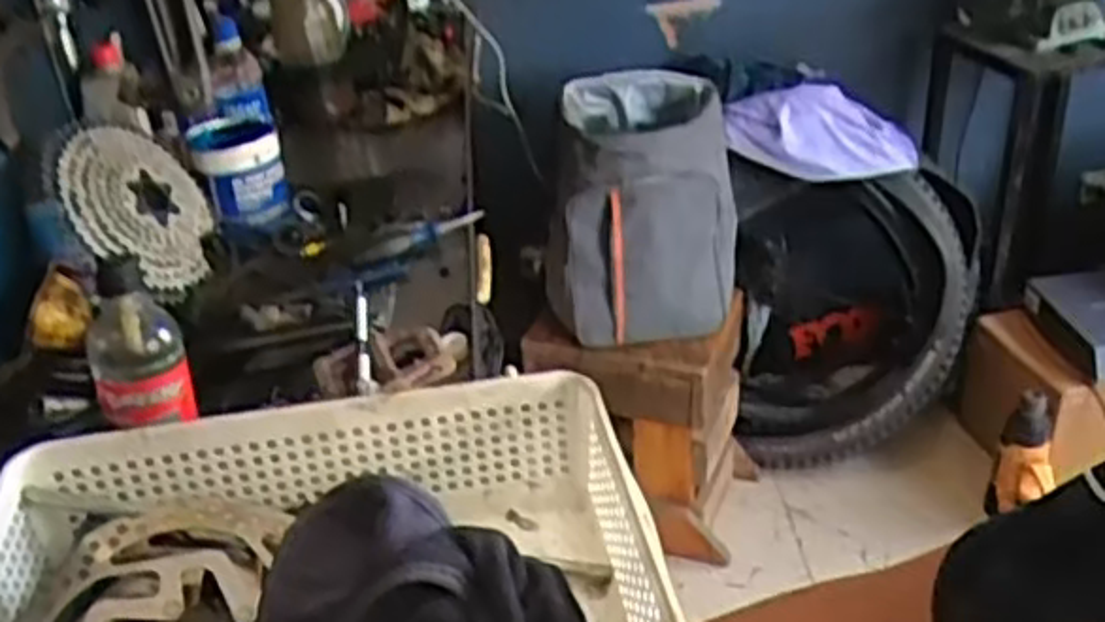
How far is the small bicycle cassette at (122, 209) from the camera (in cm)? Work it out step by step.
Endpoints: (68, 138), (206, 276)
Actual size ≈ 19.4 cm
Apparent size = √((206 - 68)² + (276 - 138)²) = 195 px
Focal length ≈ 1100 px
Depth = focal length × actual size / apparent size = 1100 × 19.4 / 195 = 109.4 cm
